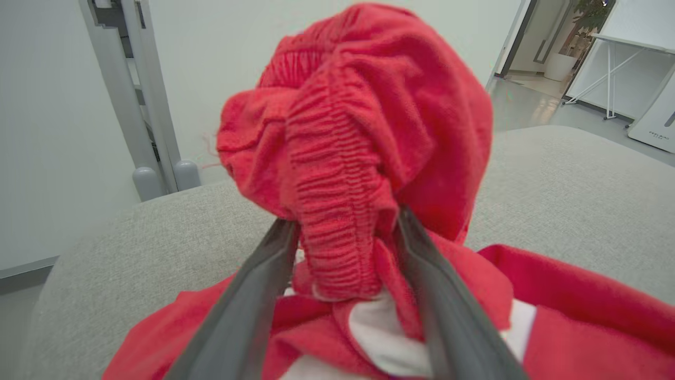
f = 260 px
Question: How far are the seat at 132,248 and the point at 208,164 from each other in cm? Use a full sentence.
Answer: The straight-line distance between the seat at 132,248 and the point at 208,164 is 36.1 centimeters.

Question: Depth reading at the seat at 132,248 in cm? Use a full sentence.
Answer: The range from the camera to the seat at 132,248 is 20.3 centimeters.

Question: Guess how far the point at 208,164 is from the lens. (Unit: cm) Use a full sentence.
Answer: In camera coordinates, the point at 208,164 has a depth of 53.4 centimeters.

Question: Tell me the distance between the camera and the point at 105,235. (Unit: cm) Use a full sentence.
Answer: In camera coordinates, the point at 105,235 has a depth of 21.9 centimeters.

